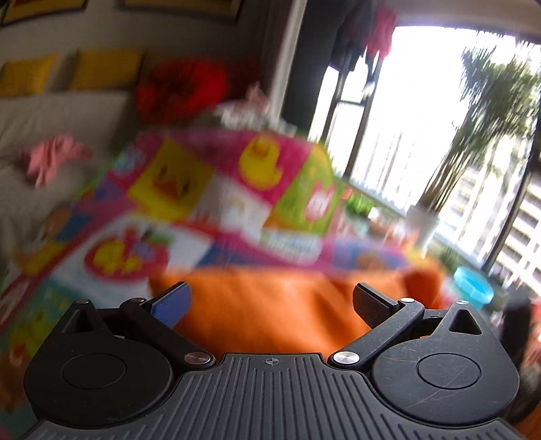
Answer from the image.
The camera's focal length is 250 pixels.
Prompt: What is the depth value of pixel <182, 268> in centimetres?
Response: Pixel <182, 268> sits about 32.7 cm away.

Prompt: Depth reading at pixel <164, 141> in centimetres?
Response: The camera is 64.0 cm from pixel <164, 141>.

Prompt: With pixel <180, 245> as zero, what's the depth of pixel <221, 48> in centimetres?
Response: About 74.8 cm further away.

Prompt: Pixel <416, 106> or pixel <465, 167>: which one is nearer the camera?
Response: Looks like pixel <465, 167>.

Prompt: Report the point-to-point distance between pixel <221, 48> and pixel <192, 206>. I need it in centimetres.
Response: Looks like 102.0 cm.

Prompt: How much distance lies between pixel <164, 141> and pixel <180, 245>, point to point in centimetres?
Response: Best guess: 41.3 cm.

